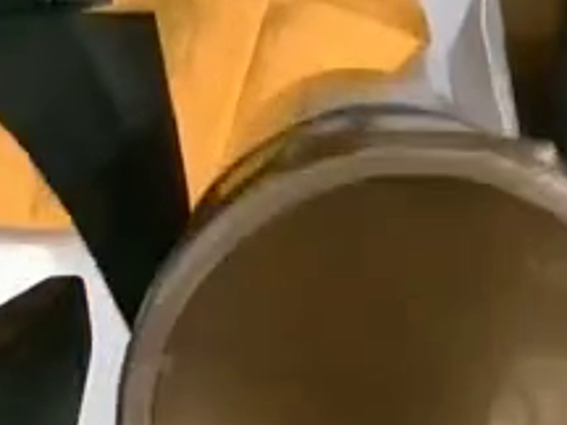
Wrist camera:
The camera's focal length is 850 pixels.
camera range to pixel (3, 11) - 115 mm
camera range to pixel (229, 329) - 90 mm
camera range to pixel (140, 274) - 135 mm
camera range to pixel (111, 48) - 123 mm
